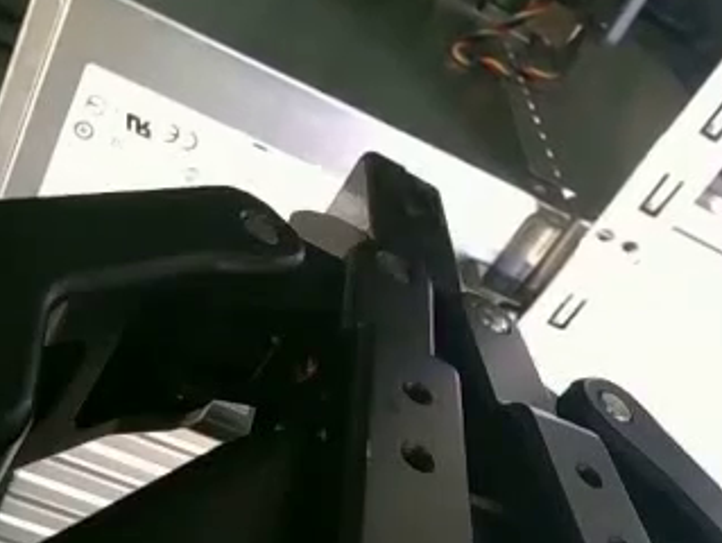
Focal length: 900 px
### does the point at (229, 489) sit further than 1.8 inches away from the lens
Yes

### What is the distance between the camera and the point at (659, 331), in inches?
17.5

### Estimate how far from the lens the point at (609, 238) is. Measure in inches.
8.4

